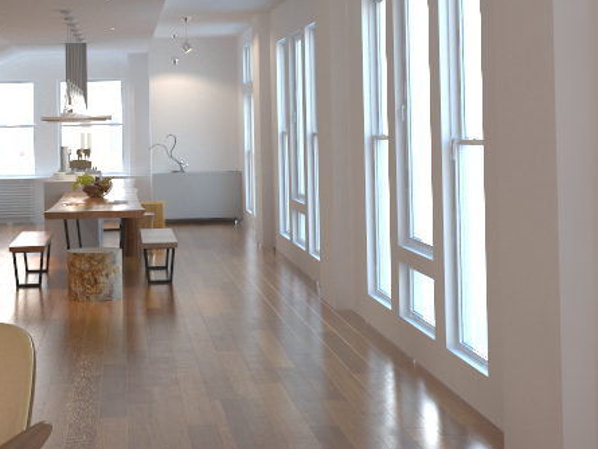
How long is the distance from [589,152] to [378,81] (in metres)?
4.09

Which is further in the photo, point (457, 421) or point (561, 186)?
point (457, 421)

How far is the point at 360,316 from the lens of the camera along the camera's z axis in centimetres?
898

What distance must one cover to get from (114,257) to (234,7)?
4.04 metres

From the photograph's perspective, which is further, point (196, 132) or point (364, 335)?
point (196, 132)

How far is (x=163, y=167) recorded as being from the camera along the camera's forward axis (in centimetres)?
1758

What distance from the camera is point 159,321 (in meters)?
8.79

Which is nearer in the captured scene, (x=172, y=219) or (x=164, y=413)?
(x=164, y=413)

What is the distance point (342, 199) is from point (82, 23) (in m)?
4.42

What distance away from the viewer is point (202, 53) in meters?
17.5

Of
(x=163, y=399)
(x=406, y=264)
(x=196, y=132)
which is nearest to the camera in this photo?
(x=163, y=399)

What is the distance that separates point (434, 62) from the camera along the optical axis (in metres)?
6.62

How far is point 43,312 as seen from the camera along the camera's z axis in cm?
926

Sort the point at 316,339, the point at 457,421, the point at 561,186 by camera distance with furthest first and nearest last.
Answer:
the point at 316,339 > the point at 457,421 > the point at 561,186

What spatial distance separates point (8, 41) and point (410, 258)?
8.65 metres

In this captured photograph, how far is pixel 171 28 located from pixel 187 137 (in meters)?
2.43

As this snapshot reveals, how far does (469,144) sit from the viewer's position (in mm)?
6253

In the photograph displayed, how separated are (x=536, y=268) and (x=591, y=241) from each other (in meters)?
0.30

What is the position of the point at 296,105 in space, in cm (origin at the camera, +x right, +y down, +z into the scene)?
(-3, -122, 1222)

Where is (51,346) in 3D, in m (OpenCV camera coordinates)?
(-1.63, 0.80, 7.87)

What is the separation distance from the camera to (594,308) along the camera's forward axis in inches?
180

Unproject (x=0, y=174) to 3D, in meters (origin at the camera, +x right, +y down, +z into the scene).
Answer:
(-4.54, -0.75, 17.87)

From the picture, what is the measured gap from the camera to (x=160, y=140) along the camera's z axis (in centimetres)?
1754
